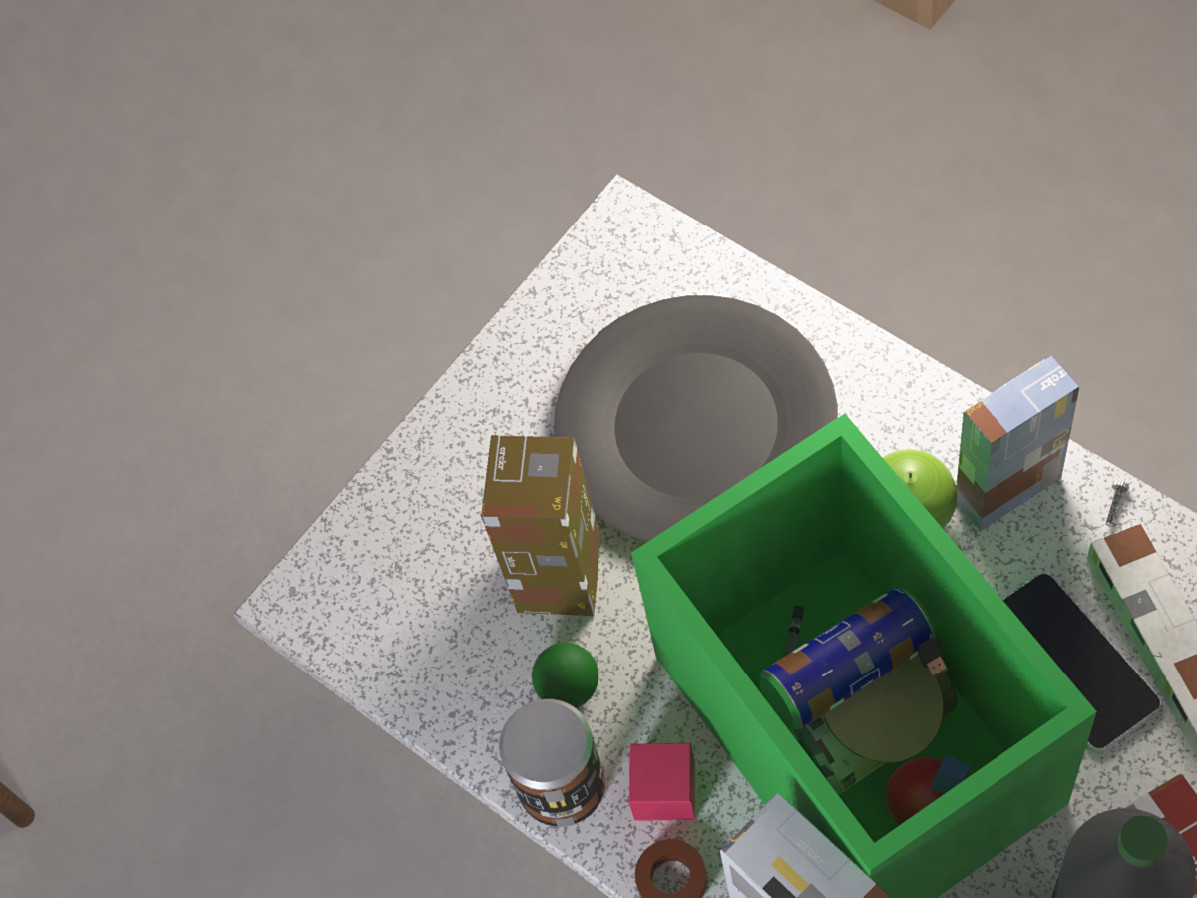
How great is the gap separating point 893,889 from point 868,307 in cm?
135.9

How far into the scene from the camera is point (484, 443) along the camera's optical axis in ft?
6.24

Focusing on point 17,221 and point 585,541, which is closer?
point 585,541

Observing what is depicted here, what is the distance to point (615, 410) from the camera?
189.6cm

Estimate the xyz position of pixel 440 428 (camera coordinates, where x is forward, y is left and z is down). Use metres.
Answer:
(1.912, 0.144, -0.019)

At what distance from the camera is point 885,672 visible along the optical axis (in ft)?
5.29

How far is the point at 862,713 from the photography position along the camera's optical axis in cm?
163.7

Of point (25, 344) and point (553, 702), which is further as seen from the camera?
point (25, 344)

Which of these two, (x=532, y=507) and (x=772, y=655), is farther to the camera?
(x=772, y=655)

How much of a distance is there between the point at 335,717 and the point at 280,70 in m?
1.02

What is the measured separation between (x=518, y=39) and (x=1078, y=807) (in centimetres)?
171.6

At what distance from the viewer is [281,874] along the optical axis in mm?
2541

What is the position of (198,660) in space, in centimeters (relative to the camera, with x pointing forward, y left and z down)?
(268.0, 51.1, 26.9)

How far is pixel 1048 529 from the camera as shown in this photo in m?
1.80

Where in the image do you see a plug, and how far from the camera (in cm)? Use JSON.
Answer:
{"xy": [932, 657], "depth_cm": 160.1}

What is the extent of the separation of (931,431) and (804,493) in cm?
23.8

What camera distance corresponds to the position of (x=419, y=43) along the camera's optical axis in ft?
10.13

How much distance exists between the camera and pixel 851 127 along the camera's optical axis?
2.94 meters
